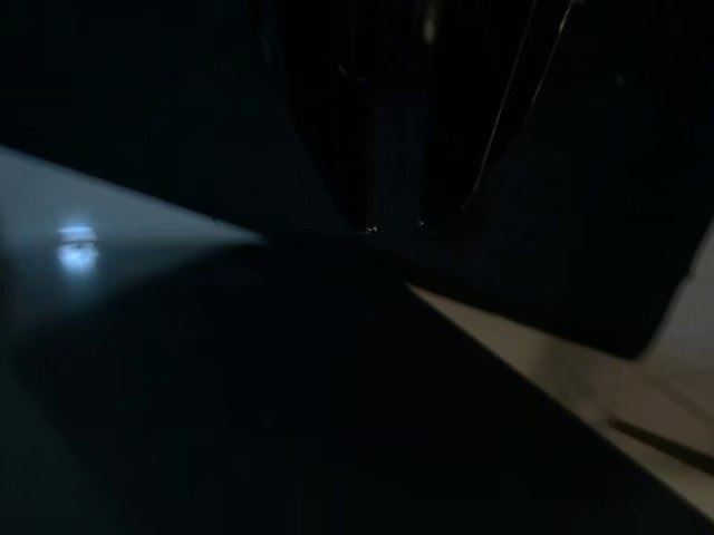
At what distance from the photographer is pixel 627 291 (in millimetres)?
879

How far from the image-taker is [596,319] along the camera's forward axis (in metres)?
0.875

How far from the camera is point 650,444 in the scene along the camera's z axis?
0.842 meters

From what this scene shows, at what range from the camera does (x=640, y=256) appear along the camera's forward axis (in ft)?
2.864

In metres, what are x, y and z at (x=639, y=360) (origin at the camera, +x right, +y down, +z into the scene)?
(0.582, 0.175, 0.902)

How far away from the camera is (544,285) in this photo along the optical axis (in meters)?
0.854

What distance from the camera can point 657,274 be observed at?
88.6cm

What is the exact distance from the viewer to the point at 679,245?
88.7cm

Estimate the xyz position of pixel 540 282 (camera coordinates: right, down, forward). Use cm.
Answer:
(35.3, 1.4, 84.9)

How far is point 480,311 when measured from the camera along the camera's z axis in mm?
806

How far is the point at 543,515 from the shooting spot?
90mm

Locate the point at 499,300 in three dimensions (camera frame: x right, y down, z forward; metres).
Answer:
(0.265, 0.047, 0.825)
